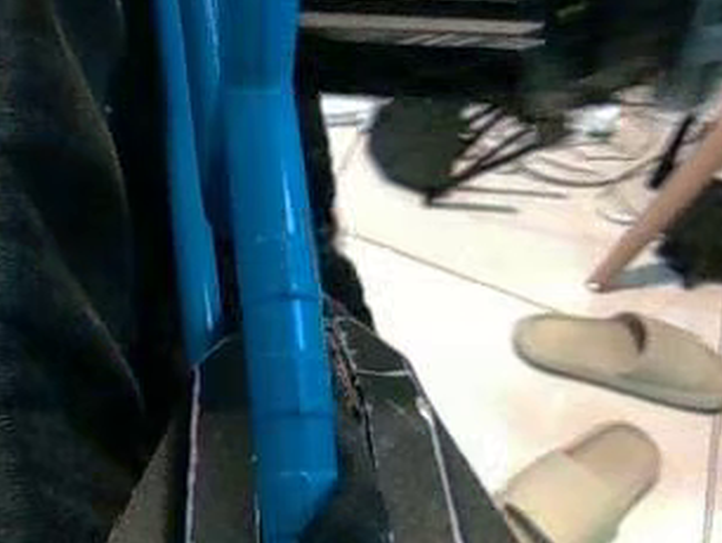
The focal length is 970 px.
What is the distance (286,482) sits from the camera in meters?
0.071

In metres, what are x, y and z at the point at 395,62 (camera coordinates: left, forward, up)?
(-0.007, 0.216, 0.046)

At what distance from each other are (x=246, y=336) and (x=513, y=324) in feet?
3.645

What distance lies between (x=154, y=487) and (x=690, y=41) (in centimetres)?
18.3

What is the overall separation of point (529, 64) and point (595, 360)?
97.2 cm

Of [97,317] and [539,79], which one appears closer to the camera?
[97,317]

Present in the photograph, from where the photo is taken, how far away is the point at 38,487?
8.2cm

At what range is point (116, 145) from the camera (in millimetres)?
125

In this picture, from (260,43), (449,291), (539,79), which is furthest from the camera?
(449,291)

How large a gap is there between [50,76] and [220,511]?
5.9 centimetres

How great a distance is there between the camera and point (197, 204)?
103 millimetres

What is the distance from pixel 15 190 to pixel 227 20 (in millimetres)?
33

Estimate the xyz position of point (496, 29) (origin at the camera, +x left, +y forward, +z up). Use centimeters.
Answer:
(-2.9, 21.4, 5.2)

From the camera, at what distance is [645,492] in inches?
42.37

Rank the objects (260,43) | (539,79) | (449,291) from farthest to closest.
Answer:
(449,291) > (539,79) > (260,43)

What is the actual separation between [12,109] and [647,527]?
1.047 m

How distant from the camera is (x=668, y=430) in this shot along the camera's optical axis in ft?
3.764

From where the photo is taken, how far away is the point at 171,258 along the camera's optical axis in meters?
0.117

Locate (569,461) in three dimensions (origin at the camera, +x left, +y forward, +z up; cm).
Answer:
(-21.2, 104.5, -19.6)

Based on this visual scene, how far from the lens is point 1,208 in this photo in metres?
0.095

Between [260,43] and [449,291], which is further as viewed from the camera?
[449,291]

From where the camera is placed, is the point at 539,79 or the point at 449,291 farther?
the point at 449,291

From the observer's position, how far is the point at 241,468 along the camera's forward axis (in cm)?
7.6
